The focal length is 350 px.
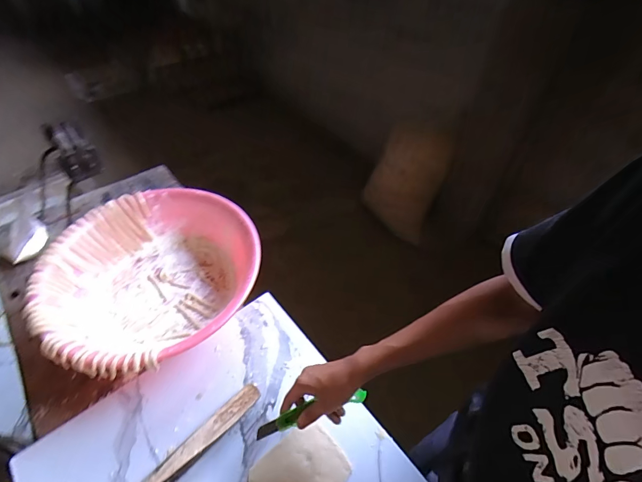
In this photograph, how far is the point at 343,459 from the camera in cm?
56.2

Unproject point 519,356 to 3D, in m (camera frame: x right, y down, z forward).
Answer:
(0.189, 0.110, 0.330)

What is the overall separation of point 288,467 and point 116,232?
61.1 cm

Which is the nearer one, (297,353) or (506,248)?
(506,248)

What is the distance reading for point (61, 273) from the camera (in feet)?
2.239

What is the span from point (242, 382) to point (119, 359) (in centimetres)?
20.9

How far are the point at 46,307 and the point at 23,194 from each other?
1.655 meters

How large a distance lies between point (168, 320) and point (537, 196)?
5.498 feet

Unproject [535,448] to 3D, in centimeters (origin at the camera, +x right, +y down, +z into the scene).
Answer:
(19.1, 18.6, 31.0)

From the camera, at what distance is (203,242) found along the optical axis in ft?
2.807

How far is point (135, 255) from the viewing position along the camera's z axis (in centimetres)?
82.1

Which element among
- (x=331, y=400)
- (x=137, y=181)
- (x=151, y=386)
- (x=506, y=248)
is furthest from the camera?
(x=137, y=181)

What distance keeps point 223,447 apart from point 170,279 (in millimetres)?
376

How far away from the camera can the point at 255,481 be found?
53.9cm

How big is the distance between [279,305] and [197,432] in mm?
271

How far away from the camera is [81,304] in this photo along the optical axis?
27.99 inches

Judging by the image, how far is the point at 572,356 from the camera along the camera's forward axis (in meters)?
0.283

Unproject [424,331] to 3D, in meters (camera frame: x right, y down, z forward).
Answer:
(0.136, 0.119, 0.454)

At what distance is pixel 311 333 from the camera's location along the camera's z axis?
233.1cm

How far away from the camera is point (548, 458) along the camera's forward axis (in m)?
0.298

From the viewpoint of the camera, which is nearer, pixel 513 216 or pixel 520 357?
pixel 520 357

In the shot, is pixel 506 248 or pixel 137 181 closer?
pixel 506 248

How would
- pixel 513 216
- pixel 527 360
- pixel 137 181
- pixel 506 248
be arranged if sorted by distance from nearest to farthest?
pixel 527 360
pixel 506 248
pixel 137 181
pixel 513 216
